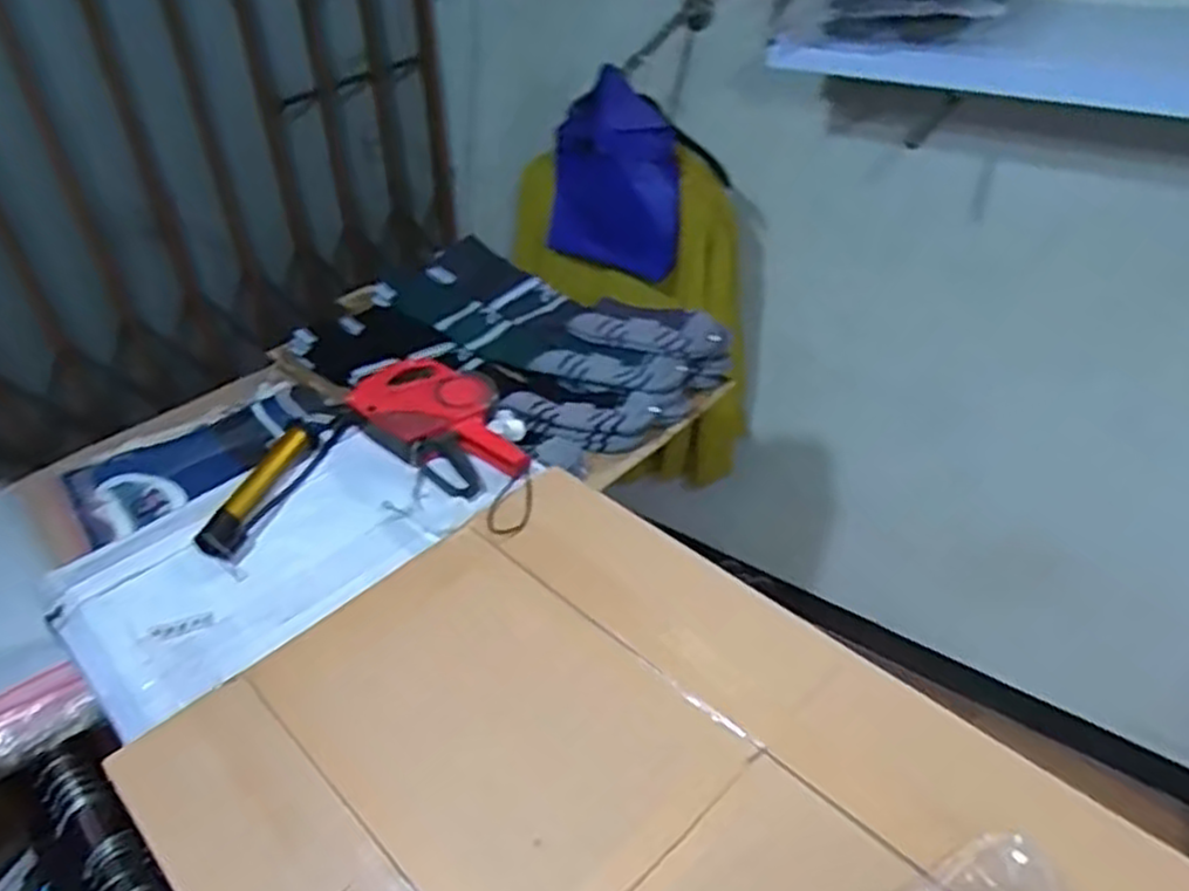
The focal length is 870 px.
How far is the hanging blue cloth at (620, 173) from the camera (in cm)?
154.2
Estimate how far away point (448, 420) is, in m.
0.944
